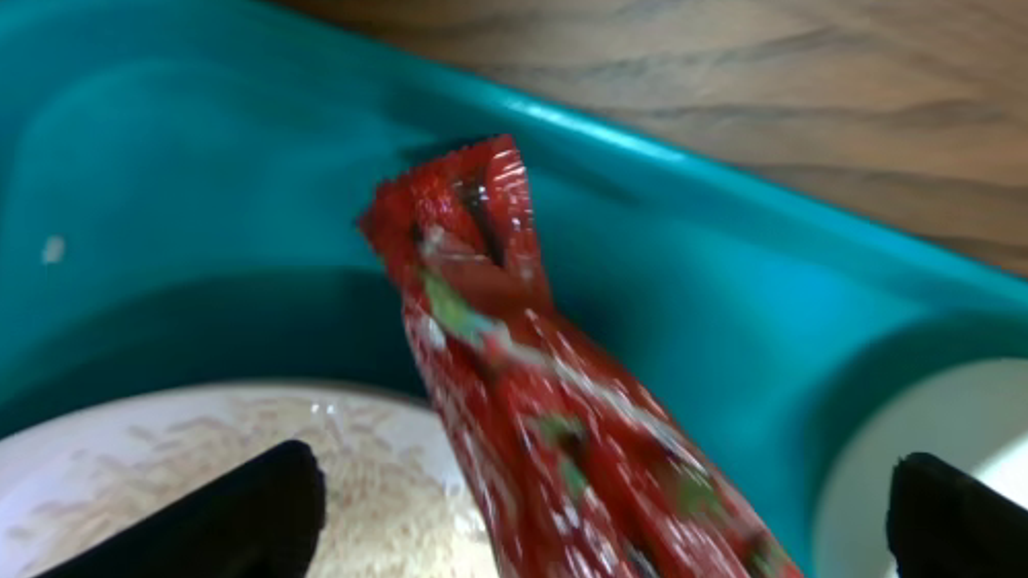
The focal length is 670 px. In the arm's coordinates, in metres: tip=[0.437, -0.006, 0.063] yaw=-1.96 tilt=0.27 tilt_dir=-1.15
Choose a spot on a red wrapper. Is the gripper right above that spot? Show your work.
Red wrapper: at (628, 529)
Spot straight below the gripper: (579, 407)
Gap right in the image ~ 0.008 m
Gap up in the image ~ -0.023 m
Image right, in the arm's axes = (cos(yaw), sin(yaw)) = (cos(-1.96), sin(-1.96)) = (-0.379, -0.925)
Image up, in the arm's axes = (-sin(yaw), cos(yaw)) = (0.925, -0.379)
Move = gap right * image right + gap up * image up = 0.008 * (-0.379, -0.925) + (-0.023) * (0.925, -0.379) = (-0.024, 0.001) m
Target = tip + move = (0.437, -0.006) + (-0.024, 0.001) = (0.413, -0.005) m
Distance to move = sqrt((-0.024)**2 + 0.001**2) = 0.024 m
Lined up (within 0.02 m)? 0.024 >= 0.02, so no
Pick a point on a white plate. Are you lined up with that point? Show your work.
White plate: at (68, 480)
Spot straight below the gripper: (579, 407)
Gap right in the image ~ -0.102 m
Gap up in the image ~ -0.027 m
Image right, in the arm's axes = (cos(yaw), sin(yaw)) = (cos(-1.96), sin(-1.96)) = (-0.379, -0.925)
Image up, in the arm's axes = (-sin(yaw), cos(yaw)) = (0.925, -0.379)
Move = gap right * image right + gap up * image up = -0.102 * (-0.379, -0.925) + (-0.027) * (0.925, -0.379) = (0.014, 0.105) m
Target = tip + move = (0.437, -0.006) + (0.014, 0.105) = (0.451, 0.099) m
Distance to move = sqrt(0.014**2 + 0.105**2) = 0.106 m
Lined up (within 0.02 m)? 0.106 >= 0.02, so no
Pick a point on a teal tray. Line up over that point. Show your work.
Teal tray: at (184, 126)
Spot straight below the gripper: (579, 407)
Gap right in the image ~ -0.072 m
Gap up in the image ~ 0.045 m
Image right, in the arm's axes = (cos(yaw), sin(yaw)) = (cos(-1.96), sin(-1.96)) = (-0.379, -0.925)
Image up, in the arm's axes = (-sin(yaw), cos(yaw)) = (0.925, -0.379)
Move = gap right * image right + gap up * image up = -0.072 * (-0.379, -0.925) + 0.045 * (0.925, -0.379) = (0.069, 0.050) m
Target = tip + move = (0.437, -0.006) + (0.069, 0.050) = (0.506, 0.044) m
Distance to move = sqrt(0.069**2 + 0.050**2) = 0.085 m
Lined up to begin with (within 0.02 m)? 0.085 >= 0.02, so no
